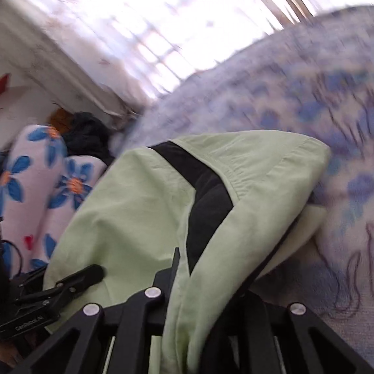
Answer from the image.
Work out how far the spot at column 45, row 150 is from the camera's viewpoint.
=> 0.61 m
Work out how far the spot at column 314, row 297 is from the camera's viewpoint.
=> 0.11 m
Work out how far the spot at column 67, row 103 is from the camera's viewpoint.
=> 1.11 m
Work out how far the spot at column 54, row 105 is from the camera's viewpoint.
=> 1.23 m
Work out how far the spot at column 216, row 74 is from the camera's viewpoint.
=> 0.63 m
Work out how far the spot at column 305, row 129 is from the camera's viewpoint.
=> 0.21 m
